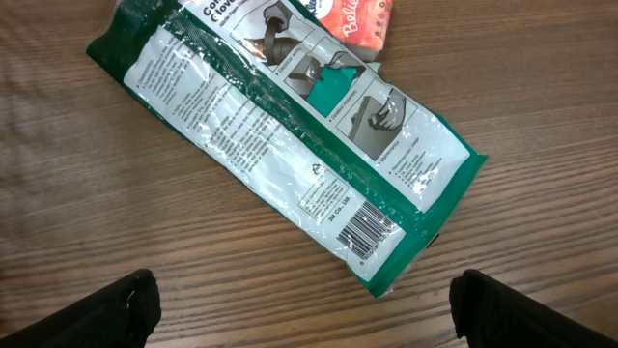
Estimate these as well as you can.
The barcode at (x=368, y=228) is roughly 1.4 inches across.
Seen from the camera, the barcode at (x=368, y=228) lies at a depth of 9.1 inches.
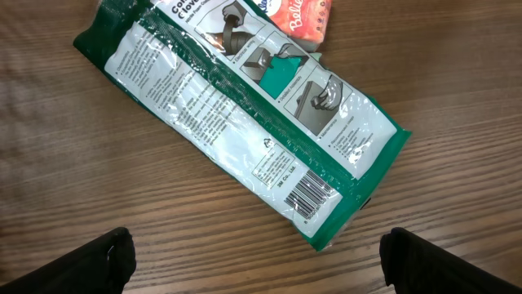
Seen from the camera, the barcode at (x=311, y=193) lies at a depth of 9.1 inches.
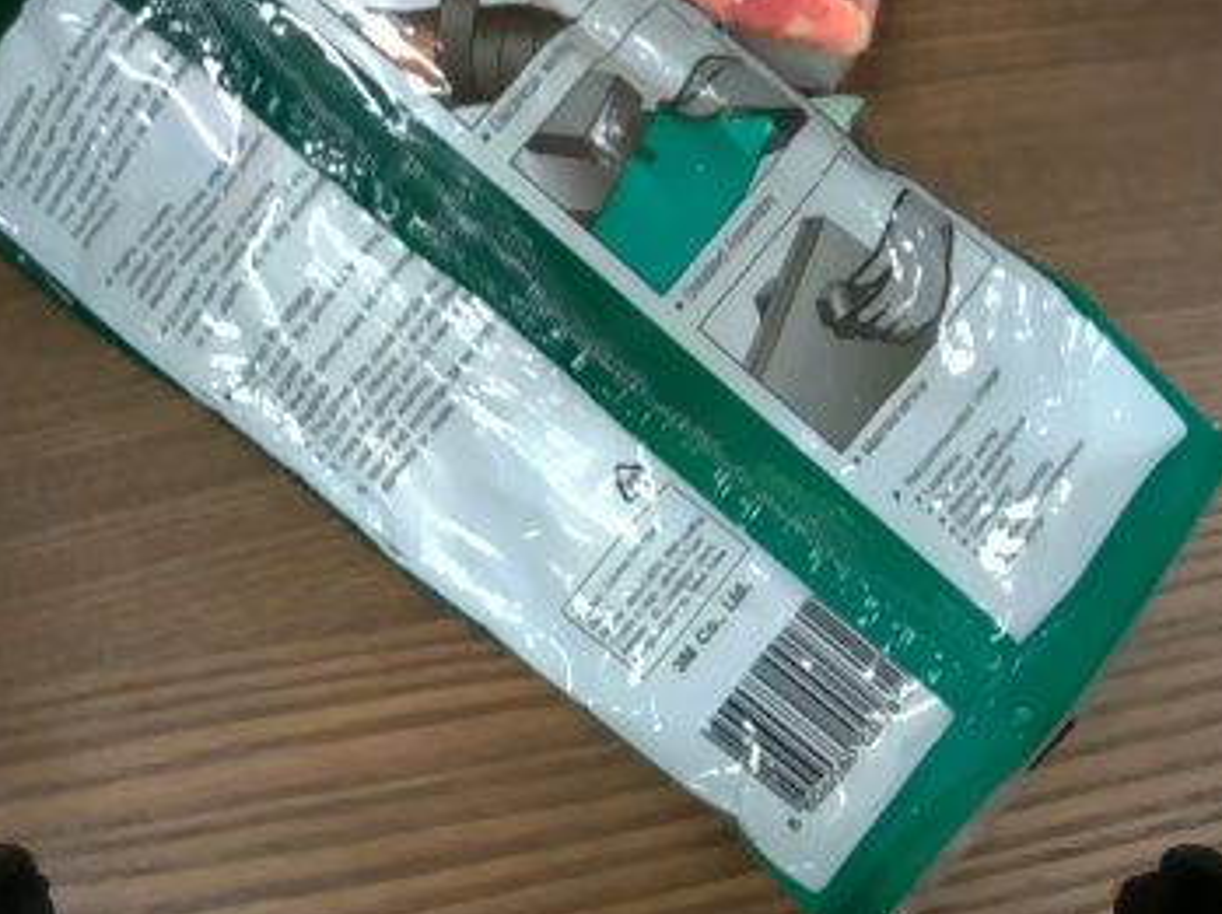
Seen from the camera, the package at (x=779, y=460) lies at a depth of 8.8 inches.
